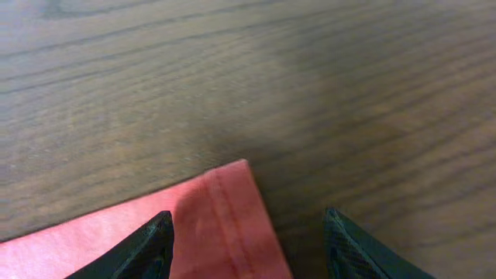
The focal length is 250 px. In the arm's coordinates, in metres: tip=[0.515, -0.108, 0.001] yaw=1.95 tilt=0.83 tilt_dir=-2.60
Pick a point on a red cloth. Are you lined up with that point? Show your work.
Red cloth: pixel (226, 245)
Spot straight below the gripper: (248, 231)
Gap right in the image ≈ -0.009 m
Gap up in the image ≈ -0.005 m
Image right, in the arm's axes = (cos(yaw), sin(yaw)) = (cos(1.95), sin(1.95)) = (-0.370, 0.929)
Image up, in the arm's axes = (-sin(yaw), cos(yaw)) = (-0.929, -0.370)
Move = gap right * image right + gap up * image up = -0.009 * (-0.370, 0.929) + (-0.005) * (-0.929, -0.370) = (0.008, -0.007) m
Target = tip + move = (0.515, -0.108) + (0.008, -0.007) = (0.523, -0.115) m
Distance to move = sqrt(0.008^2 + (-0.007)^2) = 0.011 m
Lined up (within 0.02 m)? 0.011 < 0.02, so yes
